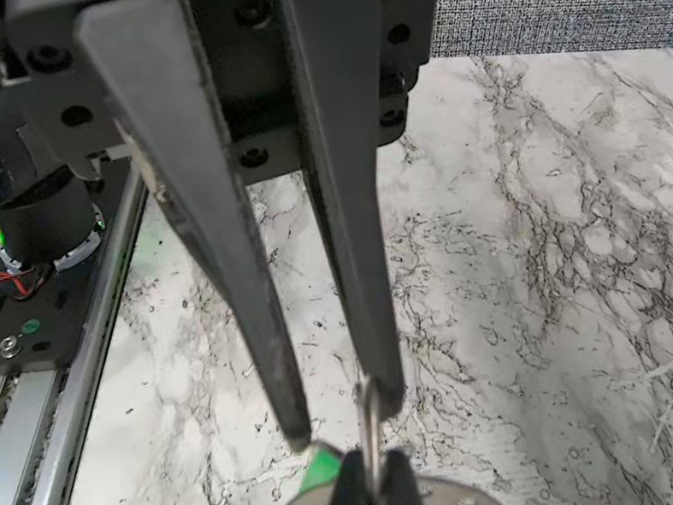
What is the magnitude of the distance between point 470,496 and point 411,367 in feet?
0.264

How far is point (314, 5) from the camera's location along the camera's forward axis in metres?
0.108

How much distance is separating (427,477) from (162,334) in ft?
0.633

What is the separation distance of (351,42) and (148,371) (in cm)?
32.6

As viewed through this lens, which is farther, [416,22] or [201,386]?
[201,386]

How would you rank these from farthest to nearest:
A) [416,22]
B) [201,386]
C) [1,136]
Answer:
[201,386]
[1,136]
[416,22]

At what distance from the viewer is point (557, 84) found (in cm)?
60.9

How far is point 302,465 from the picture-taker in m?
0.350

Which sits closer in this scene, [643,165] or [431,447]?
[431,447]

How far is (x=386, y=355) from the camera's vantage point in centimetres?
10.6

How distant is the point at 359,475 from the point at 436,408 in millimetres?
289

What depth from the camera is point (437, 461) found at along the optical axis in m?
0.347

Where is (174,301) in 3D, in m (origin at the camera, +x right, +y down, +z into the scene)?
(-0.112, 0.029, 0.426)

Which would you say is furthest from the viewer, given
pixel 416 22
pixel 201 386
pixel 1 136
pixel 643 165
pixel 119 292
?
pixel 643 165

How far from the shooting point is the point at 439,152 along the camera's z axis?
53.1 centimetres

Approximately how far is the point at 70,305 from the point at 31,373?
1.75 inches

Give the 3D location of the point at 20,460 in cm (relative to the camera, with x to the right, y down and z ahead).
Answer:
(-17.5, 10.5, 36.0)

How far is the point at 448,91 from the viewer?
1.974 feet

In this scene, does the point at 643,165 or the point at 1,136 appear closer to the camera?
the point at 1,136

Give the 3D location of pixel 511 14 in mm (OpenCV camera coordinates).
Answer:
(228, -289, 695)

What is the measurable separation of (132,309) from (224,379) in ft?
0.288

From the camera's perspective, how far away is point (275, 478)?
1.136 feet

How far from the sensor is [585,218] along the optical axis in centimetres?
47.0
